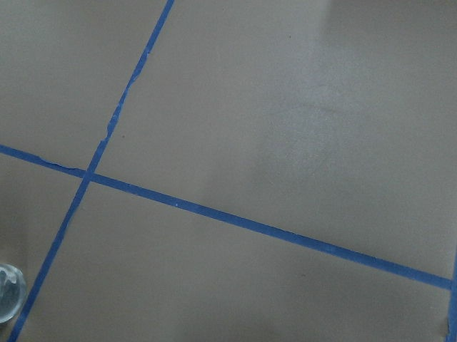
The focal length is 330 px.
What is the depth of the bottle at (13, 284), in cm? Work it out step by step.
Physical size ~ 5.1 cm
Endpoints: (13, 266), (13, 316)
Size in the image = 316 - 266 = 50 px
Distance from the camera = focal length * physical size / size in the image = 330 * 5.1 / 50 = 33.7 cm
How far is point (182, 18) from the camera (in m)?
0.44
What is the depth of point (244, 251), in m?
0.34
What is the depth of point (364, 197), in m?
0.35
